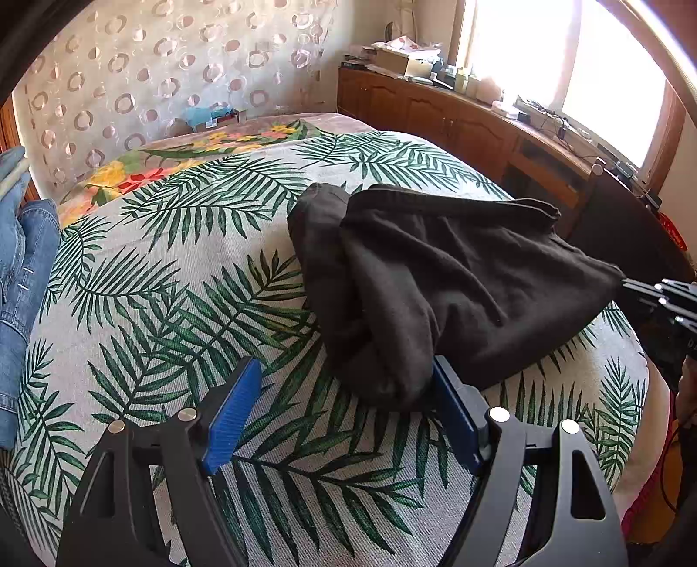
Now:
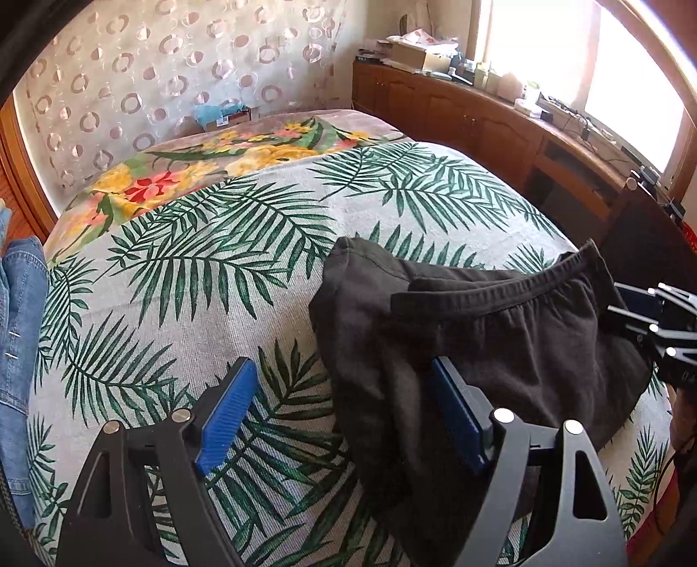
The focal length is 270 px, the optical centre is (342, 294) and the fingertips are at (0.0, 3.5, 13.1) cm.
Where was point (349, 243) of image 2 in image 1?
[319, 185]
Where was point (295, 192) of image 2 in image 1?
[280, 164]
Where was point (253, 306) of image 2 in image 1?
[245, 232]
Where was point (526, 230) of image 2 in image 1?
[476, 192]
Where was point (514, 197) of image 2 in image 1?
[468, 171]
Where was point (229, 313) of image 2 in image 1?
[226, 236]
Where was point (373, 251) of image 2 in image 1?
[336, 191]
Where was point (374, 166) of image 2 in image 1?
[346, 147]
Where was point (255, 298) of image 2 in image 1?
[247, 227]
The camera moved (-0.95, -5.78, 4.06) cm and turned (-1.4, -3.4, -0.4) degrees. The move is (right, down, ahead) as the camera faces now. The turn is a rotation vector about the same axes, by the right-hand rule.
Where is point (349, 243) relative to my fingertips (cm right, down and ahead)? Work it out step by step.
Same point in image 1: (319, 185)
Lens distortion: too large to triangulate
Estimated depth ~ 14.7 cm
Right of the camera = (x - centre x) * depth / focal length = (349 - 342) * 14.7 / 270 = 0.4 cm
Down from the camera = (y - centre y) * depth / focal length = (243 - 294) * 14.7 / 270 = -2.8 cm
From the fingertips = (right, down, depth) - fingertips = (0.4, -2.8, 14.7) - (0.0, 3.5, 13.1) = (0.4, -6.3, 1.6) cm
Would closing now pinch that exact spot? no
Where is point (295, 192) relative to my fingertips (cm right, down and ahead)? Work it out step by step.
Same point in image 1: (280, 164)
Lens distortion: too large to triangulate
Estimated depth ~ 21.5 cm
Right of the camera ~ -4.0 cm
Down from the camera ~ -8.6 cm
From the fingertips = (right, down, depth) - fingertips = (-4.0, -8.6, 21.5) - (0.0, 3.5, 13.1) = (-4.0, -12.1, 8.4) cm
Would closing now pinch that exact spot? no
